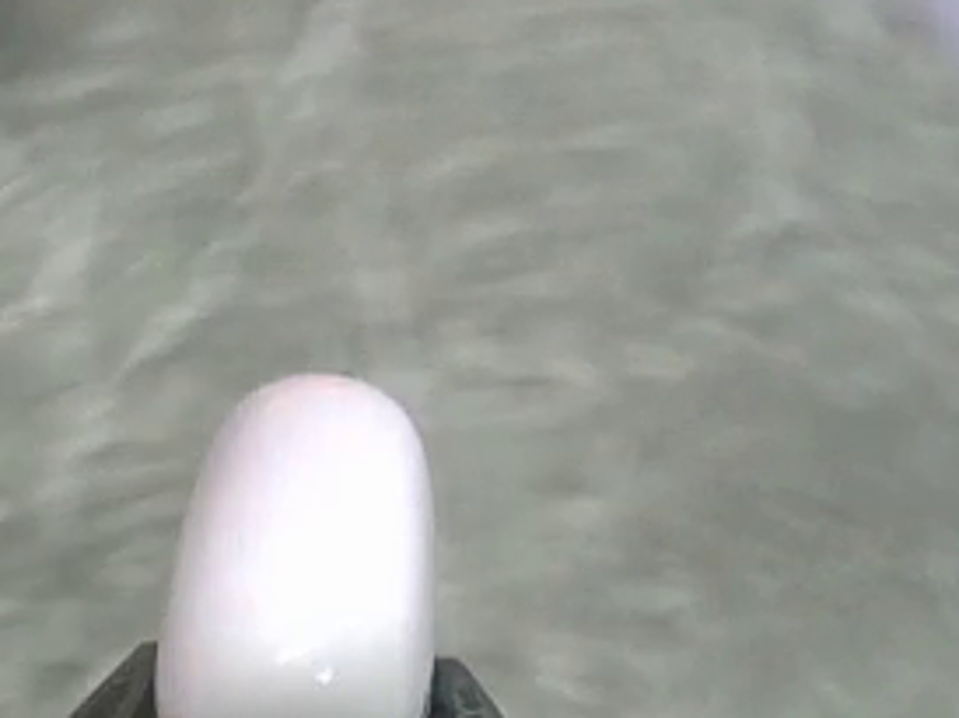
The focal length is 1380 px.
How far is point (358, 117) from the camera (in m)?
0.473
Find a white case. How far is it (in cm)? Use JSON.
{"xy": [292, 586], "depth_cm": 11.0}
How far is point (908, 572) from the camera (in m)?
0.507
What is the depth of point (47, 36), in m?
0.426
